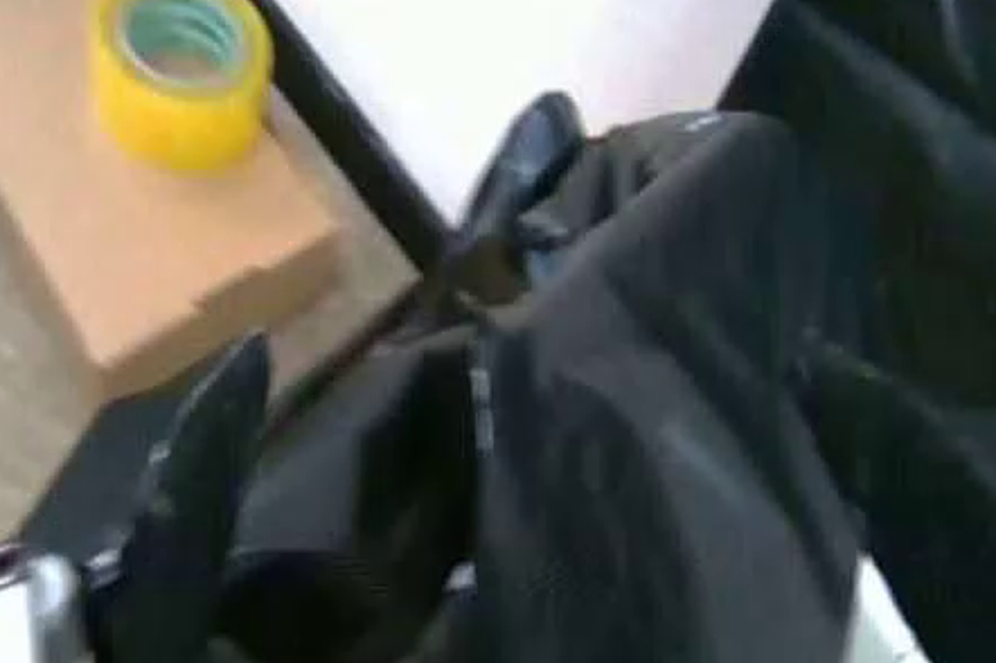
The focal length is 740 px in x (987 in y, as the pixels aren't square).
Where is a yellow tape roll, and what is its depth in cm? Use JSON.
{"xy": [197, 28], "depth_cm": 53.9}
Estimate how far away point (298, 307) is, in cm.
54.8
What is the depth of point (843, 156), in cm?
31.9
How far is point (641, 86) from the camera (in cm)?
43.3
